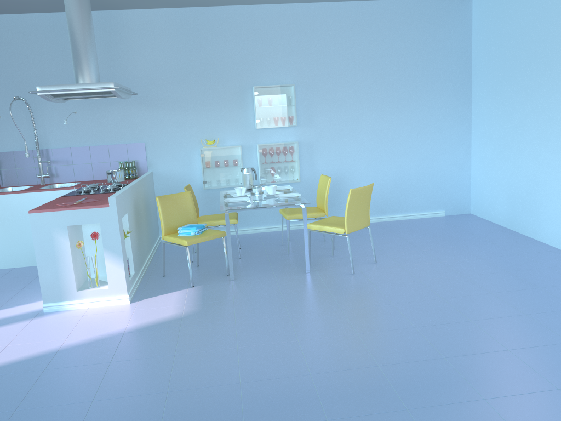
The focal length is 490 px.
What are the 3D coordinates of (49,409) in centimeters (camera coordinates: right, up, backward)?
(-108, -93, -228)

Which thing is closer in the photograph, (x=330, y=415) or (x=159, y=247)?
(x=330, y=415)

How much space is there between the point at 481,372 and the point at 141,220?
10.3ft

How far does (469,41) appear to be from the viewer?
18.3 ft

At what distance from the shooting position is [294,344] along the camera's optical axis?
9.10 ft

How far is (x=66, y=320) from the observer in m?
3.35

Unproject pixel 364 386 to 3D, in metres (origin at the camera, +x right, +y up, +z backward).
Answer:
(0.40, -0.83, -2.30)

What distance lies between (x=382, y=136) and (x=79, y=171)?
135 inches

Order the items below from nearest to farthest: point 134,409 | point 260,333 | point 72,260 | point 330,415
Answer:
point 330,415 < point 134,409 < point 260,333 < point 72,260

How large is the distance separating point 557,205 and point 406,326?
226 cm

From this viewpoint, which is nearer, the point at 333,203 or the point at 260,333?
the point at 260,333

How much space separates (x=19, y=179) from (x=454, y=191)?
4946 millimetres

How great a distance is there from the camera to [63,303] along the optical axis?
3.54 m

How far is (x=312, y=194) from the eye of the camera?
5661 mm

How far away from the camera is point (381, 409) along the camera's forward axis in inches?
83.0

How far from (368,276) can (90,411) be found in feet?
7.55

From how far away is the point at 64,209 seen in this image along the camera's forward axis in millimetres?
3437

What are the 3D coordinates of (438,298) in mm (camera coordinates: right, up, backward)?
(1080, -601, -3319)

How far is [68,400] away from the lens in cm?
234

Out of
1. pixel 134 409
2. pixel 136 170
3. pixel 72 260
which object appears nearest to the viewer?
pixel 134 409

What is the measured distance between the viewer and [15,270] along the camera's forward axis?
15.4ft

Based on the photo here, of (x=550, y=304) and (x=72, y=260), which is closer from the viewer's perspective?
(x=550, y=304)

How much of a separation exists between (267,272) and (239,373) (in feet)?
5.45
